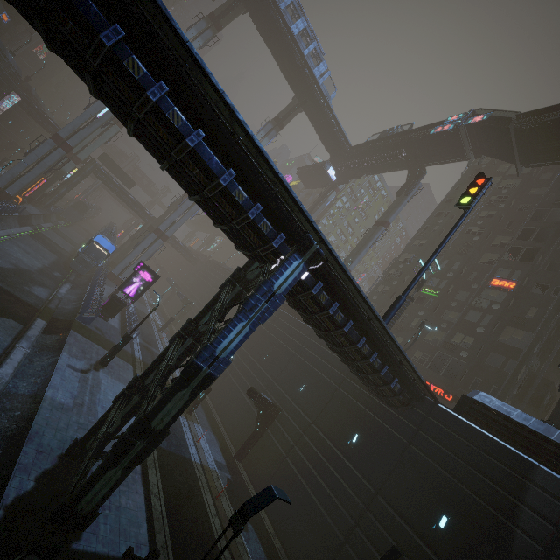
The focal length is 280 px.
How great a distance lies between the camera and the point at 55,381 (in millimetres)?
13539

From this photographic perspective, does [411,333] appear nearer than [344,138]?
Yes

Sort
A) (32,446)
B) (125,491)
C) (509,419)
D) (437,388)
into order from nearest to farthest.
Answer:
(32,446) → (125,491) → (509,419) → (437,388)

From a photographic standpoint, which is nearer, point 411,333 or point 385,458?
point 385,458

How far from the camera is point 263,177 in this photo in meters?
9.01

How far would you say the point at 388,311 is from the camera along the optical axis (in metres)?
13.5

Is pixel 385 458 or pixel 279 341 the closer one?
pixel 385 458

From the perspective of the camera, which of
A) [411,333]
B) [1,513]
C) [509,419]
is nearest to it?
[1,513]

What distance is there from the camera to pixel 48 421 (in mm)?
11258

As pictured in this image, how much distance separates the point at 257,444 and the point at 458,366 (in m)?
19.6

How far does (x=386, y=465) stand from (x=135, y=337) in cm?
2200

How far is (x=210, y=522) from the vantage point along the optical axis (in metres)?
13.3

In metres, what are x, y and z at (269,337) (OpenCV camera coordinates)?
(-1.16, 6.09, 29.75)

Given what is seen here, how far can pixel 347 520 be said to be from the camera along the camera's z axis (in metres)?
15.1

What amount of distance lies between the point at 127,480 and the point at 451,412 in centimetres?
1640

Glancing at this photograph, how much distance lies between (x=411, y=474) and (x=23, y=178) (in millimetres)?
47441

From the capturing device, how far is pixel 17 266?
24.0 metres

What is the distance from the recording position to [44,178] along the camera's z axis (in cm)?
3791

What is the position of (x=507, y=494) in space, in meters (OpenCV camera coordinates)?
(10.00, 9.43, 12.29)

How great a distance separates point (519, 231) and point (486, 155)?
9621mm

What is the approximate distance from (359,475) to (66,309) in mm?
25089

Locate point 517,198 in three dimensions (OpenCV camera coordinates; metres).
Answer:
(30.70, -10.57, 36.19)

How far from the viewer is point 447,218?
1571 inches
